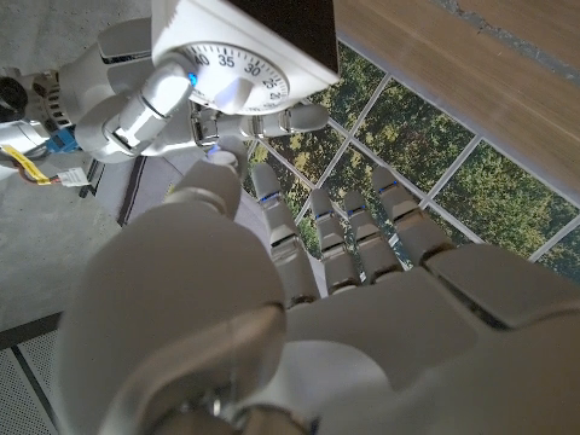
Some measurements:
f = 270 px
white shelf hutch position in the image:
white shelf hutch not visible
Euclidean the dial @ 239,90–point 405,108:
18 inches
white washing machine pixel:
not in view
